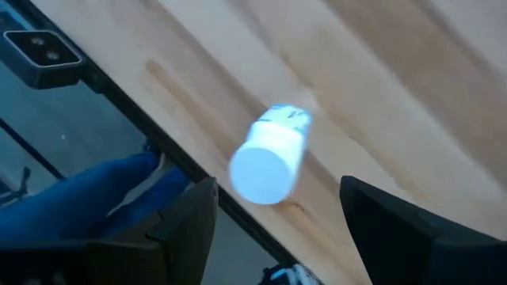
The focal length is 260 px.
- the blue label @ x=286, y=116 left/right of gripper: right
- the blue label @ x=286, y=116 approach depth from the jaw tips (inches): 3.5
